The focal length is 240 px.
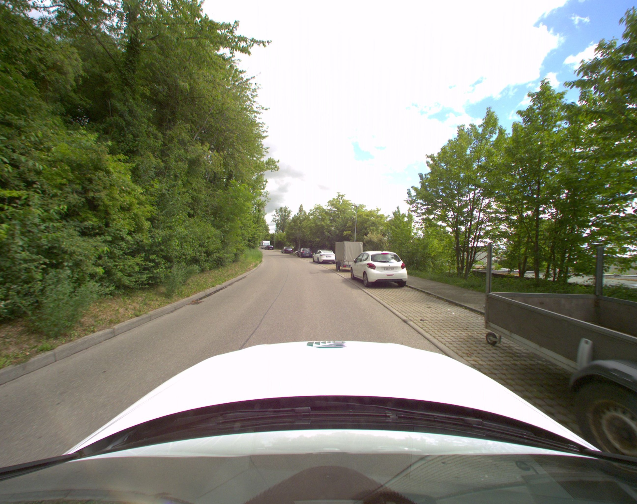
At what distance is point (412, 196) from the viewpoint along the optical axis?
13.8m

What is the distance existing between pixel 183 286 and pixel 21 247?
14.4 feet

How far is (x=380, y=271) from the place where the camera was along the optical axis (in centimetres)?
936

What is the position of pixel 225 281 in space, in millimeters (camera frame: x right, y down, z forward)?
(-4500, 1406, 11015)

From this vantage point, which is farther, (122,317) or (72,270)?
(122,317)

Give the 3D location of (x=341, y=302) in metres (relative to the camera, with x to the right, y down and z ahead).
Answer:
(0.55, 1.54, 7.15)

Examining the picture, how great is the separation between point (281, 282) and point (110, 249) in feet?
24.4

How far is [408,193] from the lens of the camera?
45.7ft

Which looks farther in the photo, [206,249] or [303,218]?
[303,218]

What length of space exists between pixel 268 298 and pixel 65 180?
17.6ft

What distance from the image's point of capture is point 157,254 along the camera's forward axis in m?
6.89

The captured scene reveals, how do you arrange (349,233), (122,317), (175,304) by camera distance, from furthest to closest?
(349,233) > (175,304) > (122,317)

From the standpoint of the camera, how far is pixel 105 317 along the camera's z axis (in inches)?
185

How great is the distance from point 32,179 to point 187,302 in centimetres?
423

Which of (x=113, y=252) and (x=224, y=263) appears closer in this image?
(x=113, y=252)

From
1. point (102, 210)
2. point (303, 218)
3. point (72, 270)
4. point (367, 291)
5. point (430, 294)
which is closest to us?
point (72, 270)

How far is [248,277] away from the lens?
1386 cm

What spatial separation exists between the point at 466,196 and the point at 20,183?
15328 millimetres

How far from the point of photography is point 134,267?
5.69 m

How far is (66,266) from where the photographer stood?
4.26 m

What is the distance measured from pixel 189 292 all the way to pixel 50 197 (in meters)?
4.31

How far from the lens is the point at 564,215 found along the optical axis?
7.43m

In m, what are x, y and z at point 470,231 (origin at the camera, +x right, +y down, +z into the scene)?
(7.24, -0.90, 11.68)
